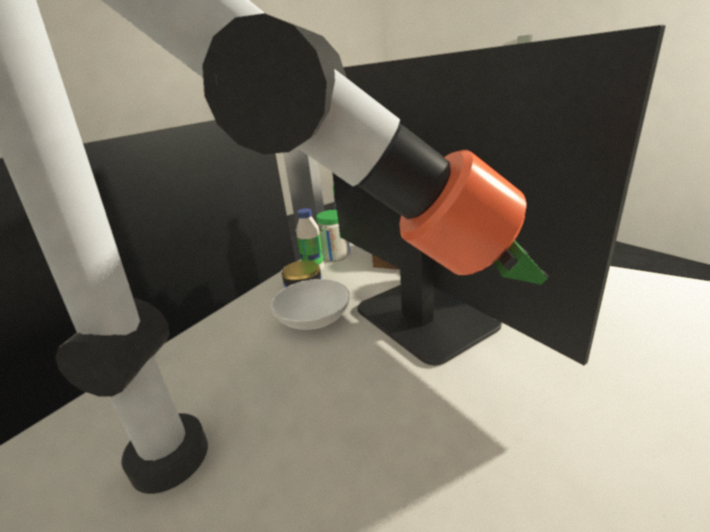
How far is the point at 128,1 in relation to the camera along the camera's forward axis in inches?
8.36

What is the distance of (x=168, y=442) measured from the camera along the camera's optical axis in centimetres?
43.3

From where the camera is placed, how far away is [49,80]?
27.5 centimetres

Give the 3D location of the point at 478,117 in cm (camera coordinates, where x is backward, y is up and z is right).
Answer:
(-45.4, 17.6, 14.7)

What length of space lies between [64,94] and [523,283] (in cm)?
49.3

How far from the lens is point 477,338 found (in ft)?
1.994

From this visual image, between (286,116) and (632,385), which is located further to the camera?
(632,385)

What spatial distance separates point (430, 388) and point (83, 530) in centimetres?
42.7

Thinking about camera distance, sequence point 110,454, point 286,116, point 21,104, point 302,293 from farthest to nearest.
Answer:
point 302,293, point 110,454, point 21,104, point 286,116

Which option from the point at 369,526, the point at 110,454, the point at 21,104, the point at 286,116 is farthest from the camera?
the point at 110,454

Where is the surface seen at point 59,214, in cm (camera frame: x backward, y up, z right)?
(-30.2, 4.1, -23.3)

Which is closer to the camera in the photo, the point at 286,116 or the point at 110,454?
the point at 286,116

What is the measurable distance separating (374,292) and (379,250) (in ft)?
0.313

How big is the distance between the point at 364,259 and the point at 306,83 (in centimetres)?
73.1

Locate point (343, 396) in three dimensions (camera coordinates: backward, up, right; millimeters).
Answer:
(-537, -184, -16)

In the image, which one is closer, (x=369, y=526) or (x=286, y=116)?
(x=286, y=116)

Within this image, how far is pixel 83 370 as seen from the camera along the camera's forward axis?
1.181ft

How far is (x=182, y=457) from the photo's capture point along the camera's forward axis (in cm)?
43.3

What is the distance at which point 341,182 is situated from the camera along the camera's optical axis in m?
0.777

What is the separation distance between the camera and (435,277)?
62.1 centimetres

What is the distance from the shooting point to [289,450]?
1.532 ft

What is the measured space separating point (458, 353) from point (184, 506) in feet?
1.327

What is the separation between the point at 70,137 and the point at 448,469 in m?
0.477
